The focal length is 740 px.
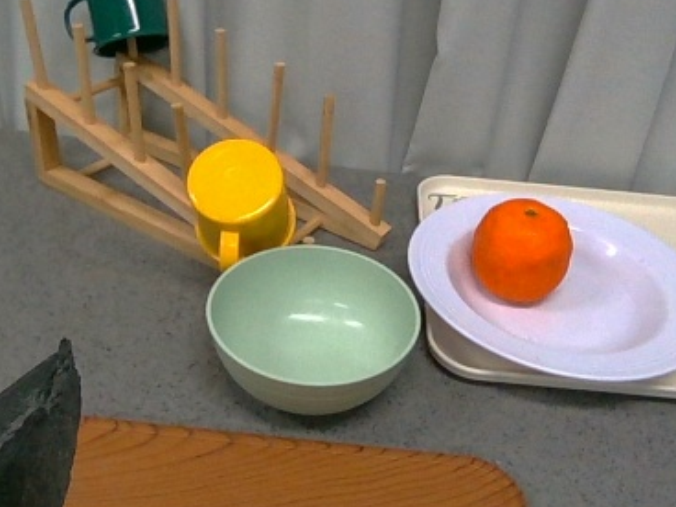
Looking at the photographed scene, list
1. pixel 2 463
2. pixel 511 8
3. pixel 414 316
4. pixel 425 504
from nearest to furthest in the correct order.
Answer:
pixel 2 463, pixel 425 504, pixel 414 316, pixel 511 8

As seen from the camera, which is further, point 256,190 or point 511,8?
point 511,8

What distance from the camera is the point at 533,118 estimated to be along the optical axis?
725 millimetres

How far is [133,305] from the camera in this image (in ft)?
1.812

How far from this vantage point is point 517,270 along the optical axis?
1.800ft

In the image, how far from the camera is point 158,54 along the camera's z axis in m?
0.710

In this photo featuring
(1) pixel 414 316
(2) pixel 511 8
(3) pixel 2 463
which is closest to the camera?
(3) pixel 2 463

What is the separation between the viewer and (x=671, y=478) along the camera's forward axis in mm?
455

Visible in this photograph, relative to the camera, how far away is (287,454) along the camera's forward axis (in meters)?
0.433

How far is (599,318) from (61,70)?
56.2 centimetres

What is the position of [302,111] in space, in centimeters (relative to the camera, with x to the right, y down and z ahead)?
(-3.6, -14.2, 73.2)

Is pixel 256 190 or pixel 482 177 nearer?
pixel 256 190

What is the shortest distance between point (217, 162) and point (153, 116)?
10.32 inches

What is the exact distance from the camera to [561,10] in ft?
2.191

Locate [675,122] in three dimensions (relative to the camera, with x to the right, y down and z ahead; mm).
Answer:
(324, -126, 712)

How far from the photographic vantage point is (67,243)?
0.617 metres

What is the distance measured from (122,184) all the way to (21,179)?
0.101 meters

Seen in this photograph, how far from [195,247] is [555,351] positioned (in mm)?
294

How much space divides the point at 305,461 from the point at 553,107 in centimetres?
43.6

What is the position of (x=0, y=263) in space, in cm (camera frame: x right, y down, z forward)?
(-27.4, 0.8, 58.6)

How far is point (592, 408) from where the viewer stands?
500 millimetres

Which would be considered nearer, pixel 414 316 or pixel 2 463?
pixel 2 463

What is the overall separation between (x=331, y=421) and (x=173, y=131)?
399mm
